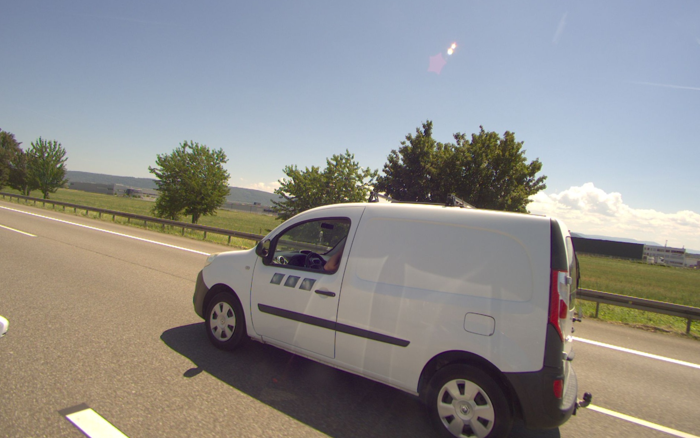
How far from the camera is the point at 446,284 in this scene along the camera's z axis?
9.40 feet

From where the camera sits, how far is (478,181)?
664 inches

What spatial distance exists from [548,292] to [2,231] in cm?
1622

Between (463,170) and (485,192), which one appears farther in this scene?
(463,170)

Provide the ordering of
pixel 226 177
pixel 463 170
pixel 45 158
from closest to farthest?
pixel 463 170, pixel 226 177, pixel 45 158

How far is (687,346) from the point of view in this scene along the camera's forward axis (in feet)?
26.1

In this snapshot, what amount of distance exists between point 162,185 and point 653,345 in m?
29.8

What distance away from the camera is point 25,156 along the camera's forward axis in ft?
165

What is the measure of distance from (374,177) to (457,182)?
5.16m

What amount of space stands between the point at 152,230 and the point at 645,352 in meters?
22.5

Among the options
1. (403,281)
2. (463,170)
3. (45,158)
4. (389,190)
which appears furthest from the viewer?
(45,158)

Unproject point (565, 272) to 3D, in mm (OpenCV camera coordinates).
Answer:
(1495, 356, 2518)

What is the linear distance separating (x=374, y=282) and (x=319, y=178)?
692 inches

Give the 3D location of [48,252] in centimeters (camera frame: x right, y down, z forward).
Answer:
(-766, 81, 933)

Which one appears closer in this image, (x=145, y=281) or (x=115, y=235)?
(x=145, y=281)

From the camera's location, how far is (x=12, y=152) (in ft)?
166

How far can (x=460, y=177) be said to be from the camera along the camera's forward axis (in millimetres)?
16828

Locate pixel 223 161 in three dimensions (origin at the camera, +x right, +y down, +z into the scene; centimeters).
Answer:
(-1043, -455, 3048)

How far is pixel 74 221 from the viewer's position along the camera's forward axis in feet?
70.6

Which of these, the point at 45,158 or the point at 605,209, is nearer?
the point at 605,209

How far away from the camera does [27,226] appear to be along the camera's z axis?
1543 cm

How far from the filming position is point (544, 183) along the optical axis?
16611 millimetres

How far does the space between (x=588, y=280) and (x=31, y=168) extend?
194 feet
